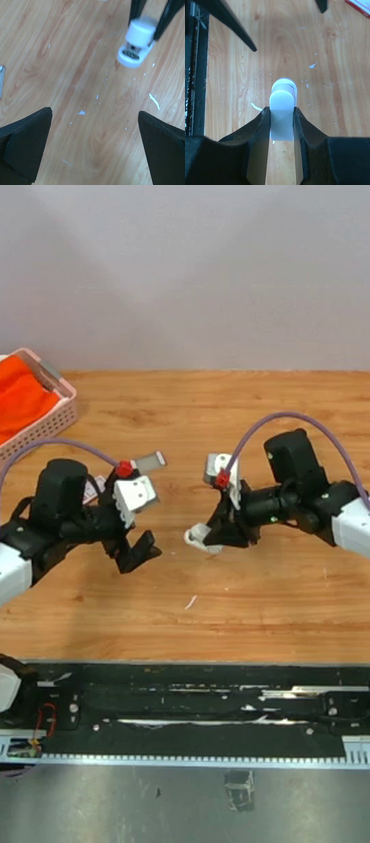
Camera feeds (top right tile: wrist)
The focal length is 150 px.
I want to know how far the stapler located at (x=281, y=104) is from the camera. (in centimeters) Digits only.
13
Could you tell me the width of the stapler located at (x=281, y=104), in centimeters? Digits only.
2
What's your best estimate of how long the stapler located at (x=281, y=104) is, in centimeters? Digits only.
6
